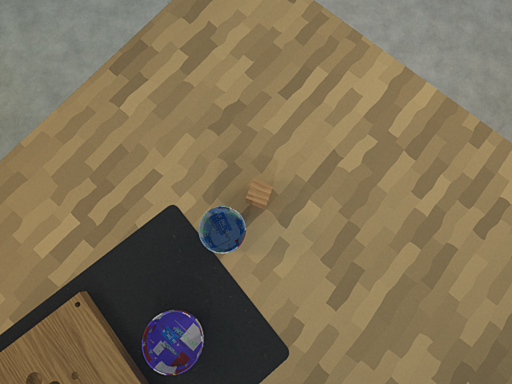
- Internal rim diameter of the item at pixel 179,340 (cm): 7.9 cm
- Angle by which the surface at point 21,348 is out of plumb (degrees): 90 degrees
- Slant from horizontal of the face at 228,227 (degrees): 0 degrees
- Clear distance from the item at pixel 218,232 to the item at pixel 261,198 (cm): 2.8 cm
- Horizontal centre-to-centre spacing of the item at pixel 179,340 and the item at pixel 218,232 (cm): 16.4 cm
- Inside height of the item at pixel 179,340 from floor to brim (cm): 2.6 cm
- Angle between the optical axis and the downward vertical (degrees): 12 degrees
